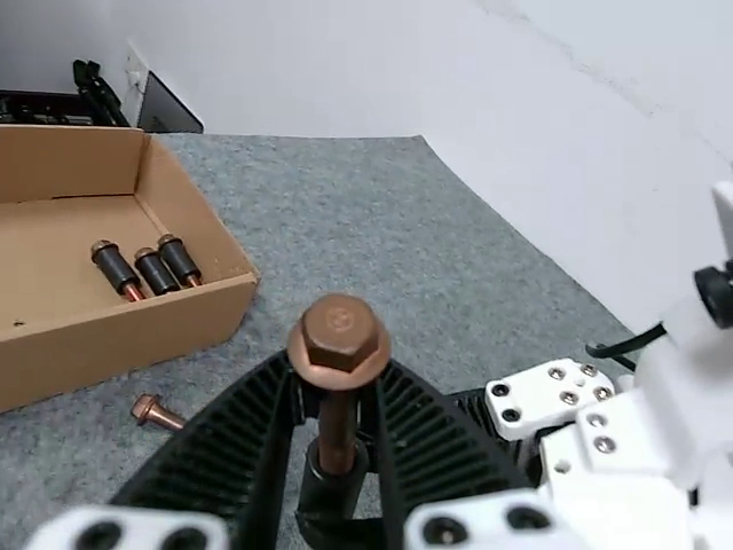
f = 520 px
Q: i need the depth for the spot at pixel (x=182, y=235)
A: 0.426 meters
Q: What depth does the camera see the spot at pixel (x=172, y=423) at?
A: 0.330 meters
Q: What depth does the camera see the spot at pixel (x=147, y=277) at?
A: 0.408 meters
